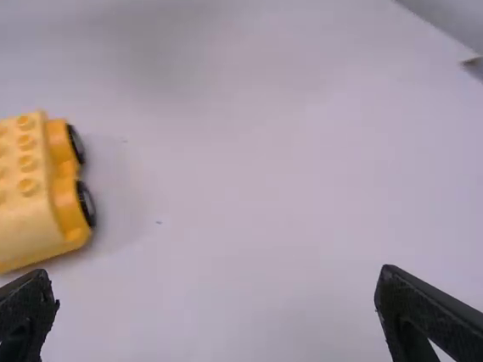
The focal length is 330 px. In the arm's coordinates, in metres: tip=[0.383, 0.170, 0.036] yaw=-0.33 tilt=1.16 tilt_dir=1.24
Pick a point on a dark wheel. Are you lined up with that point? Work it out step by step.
Dark wheel: at (76, 142)
Spot straight below the gripper: (214, 346)
Offset right in the image ≈ -0.085 m
Offset up in the image ≈ 0.108 m
Image right, in the arm's axes = (cos(yaw), sin(yaw)) = (cos(-0.33), sin(-0.33)) = (0.946, -0.324)
Image up, in the arm's axes = (-sin(yaw), cos(yaw)) = (0.324, 0.946)
Move = offset right · image right + offset up · image up = -0.085 · (0.946, -0.324) + 0.108 · (0.324, 0.946) = (-0.045, 0.130) m
New position = tip + move = (0.383, 0.170) + (-0.045, 0.130) = (0.338, 0.300) m
Length of the move = √((-0.045)² + 0.130²) = 0.138 m
Lined up (within 0.02 m)? 0.138 ≥ 0.02, so no
